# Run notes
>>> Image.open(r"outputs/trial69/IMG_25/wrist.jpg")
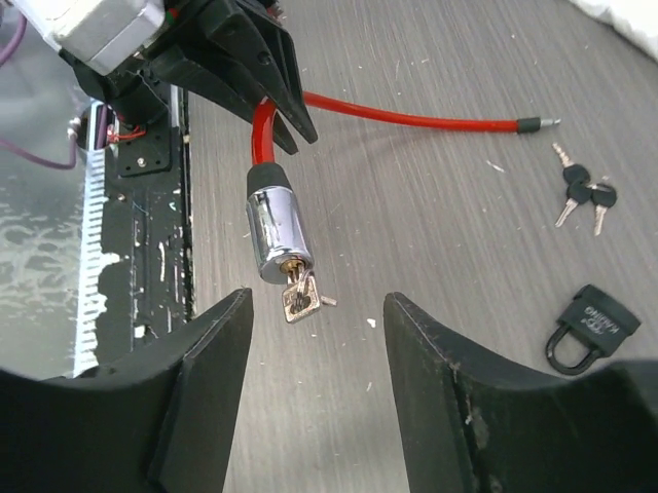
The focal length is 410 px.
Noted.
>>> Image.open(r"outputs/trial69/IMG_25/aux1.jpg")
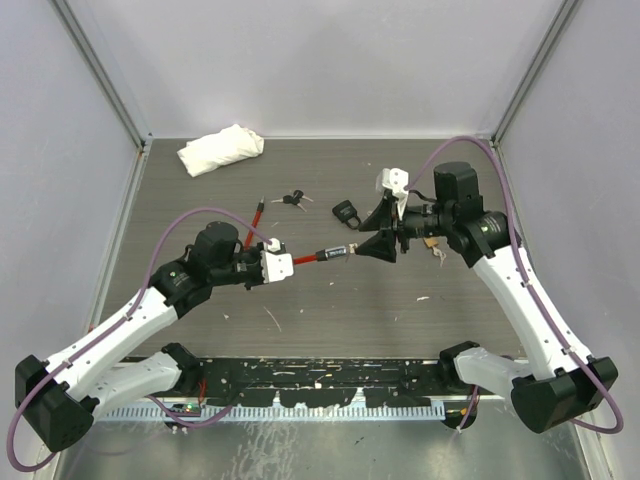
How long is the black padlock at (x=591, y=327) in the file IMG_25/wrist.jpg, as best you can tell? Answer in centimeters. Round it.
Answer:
9 cm
